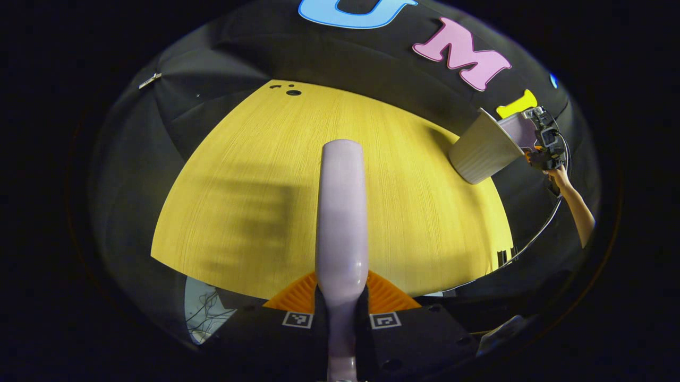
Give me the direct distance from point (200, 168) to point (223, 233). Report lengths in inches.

around 6.4 inches

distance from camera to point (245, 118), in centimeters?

around 35.1 centimeters

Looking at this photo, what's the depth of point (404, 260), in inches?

around 10.9 inches

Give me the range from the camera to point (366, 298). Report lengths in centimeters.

around 8.6 centimeters

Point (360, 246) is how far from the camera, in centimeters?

around 10.4 centimeters

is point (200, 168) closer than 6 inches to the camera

nope

